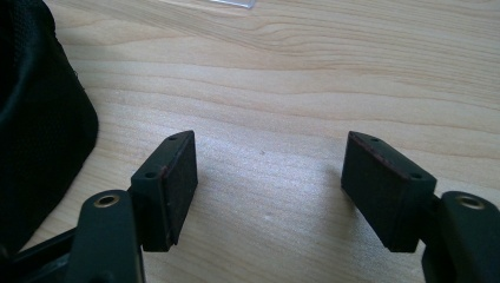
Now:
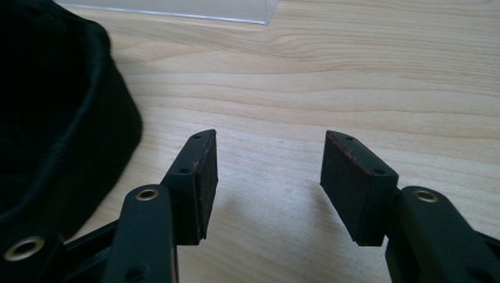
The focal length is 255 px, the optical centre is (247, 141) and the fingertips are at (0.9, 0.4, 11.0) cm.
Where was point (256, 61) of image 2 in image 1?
[237, 53]
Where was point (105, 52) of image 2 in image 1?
[42, 34]
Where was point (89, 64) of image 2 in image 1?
[17, 50]
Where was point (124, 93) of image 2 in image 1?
[74, 85]
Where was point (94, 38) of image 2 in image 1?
[26, 14]
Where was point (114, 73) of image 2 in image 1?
[60, 60]
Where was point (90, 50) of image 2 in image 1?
[19, 30]
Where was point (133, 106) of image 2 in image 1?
[87, 101]
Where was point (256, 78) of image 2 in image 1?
[236, 73]
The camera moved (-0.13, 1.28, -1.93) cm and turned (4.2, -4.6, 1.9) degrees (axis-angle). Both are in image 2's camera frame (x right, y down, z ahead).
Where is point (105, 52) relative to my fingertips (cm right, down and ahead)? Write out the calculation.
Match in image 1: (42, 34)
Lens distortion: small
With the camera's turn undone = (42, 34) rotated by (-4.2, 4.6, -1.9) degrees = (76, 67)
Disparity in x = 76 - 105 = -29 px
Pixels from centre = 76 - 247 = -171 px
Depth = (focal length · move right - pixels from centre · move ahead) / disparity = (255 · (-0.13) - (-171) · (-1.93)) / (-29) = (-33.15 - 330.03) / (-29) = -363.18 / (-29) = 12.5 cm
Right of the camera = (x - centre x) · depth / focal length = (105 - 247) · 12.5 / 255 = -7.0 cm
Down from the camera = (y - centre y) · depth / focal length = (52 - 141) · 12.5 / 255 = -4.4 cm
Offset = (right, down, depth) - fingertips = (-7.0, -4.4, 12.5) - (0.9, 0.4, 11.0) = (-7.9, -4.8, 1.5) cm
Between the fingers? no
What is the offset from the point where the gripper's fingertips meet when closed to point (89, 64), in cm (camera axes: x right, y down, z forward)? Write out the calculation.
Match in image 1: (17, 50)
Lens distortion: small
With the camera's turn undone = (17, 50) rotated by (-4.2, 4.6, -1.9) degrees = (54, 82)
Disparity in x = 54 - 89 = -35 px
Pixels from centre = 54 - 247 = -193 px
Depth = (focal length · move right - pixels from centre · move ahead) / disparity = (255 · (-0.13) - (-193) · (-1.93)) / (-35) = (-33.15 - 372.49) / (-35) = -405.64 / (-35) = 11.6 cm
Right of the camera = (x - centre x) · depth / focal length = (89 - 247) · 11.6 / 255 = -7.2 cm
Down from the camera = (y - centre y) · depth / focal length = (64 - 141) · 11.6 / 255 = -3.5 cm
Offset = (right, down, depth) - fingertips = (-7.2, -3.5, 11.6) - (0.9, 0.4, 11.0) = (-8.1, -3.9, 0.6) cm
Between the fingers? no
